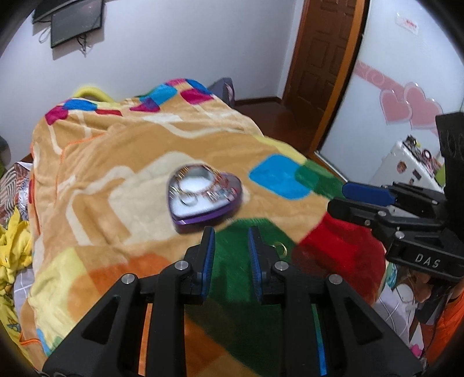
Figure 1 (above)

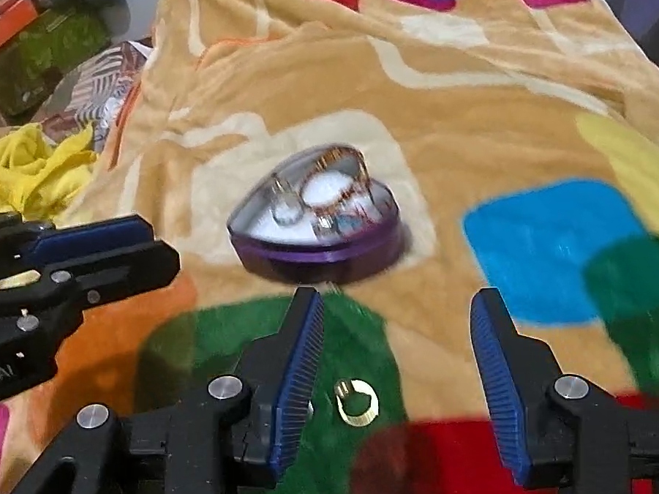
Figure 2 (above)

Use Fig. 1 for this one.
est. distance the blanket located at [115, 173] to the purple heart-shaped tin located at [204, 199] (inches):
6.6
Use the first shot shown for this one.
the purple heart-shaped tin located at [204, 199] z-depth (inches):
8.6
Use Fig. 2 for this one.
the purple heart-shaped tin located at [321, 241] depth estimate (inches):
9.2
